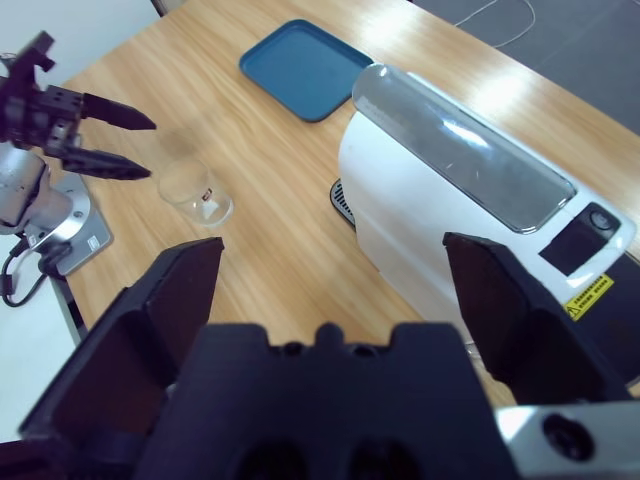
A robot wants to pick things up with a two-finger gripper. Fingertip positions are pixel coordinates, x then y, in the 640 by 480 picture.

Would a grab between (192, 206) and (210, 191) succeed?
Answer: No

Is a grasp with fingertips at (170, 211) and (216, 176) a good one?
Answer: Yes

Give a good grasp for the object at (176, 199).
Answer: [[173, 212], [218, 177]]

